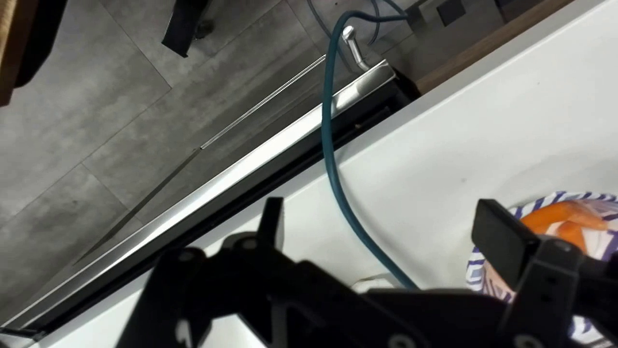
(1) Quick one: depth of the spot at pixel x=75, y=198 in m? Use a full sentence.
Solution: The spot at pixel x=75, y=198 appears at a camera distance of 1.416m.
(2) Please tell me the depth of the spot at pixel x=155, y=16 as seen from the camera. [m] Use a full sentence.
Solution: The spot at pixel x=155, y=16 is at a depth of 1.104m.
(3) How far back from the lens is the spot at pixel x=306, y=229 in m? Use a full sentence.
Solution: From the viewpoint of this photo, the spot at pixel x=306, y=229 is 0.319m away.
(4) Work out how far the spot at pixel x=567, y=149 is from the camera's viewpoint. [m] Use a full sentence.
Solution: In this image, the depth of the spot at pixel x=567, y=149 is roughly 0.278m.
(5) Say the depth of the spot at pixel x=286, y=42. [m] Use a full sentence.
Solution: From the lens, the spot at pixel x=286, y=42 is about 1.120m away.
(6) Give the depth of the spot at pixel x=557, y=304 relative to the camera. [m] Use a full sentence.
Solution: From where the picture was taken, the spot at pixel x=557, y=304 is about 0.083m away.
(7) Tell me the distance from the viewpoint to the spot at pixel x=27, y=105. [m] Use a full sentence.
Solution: The distance from the camera to the spot at pixel x=27, y=105 is 1.256m.
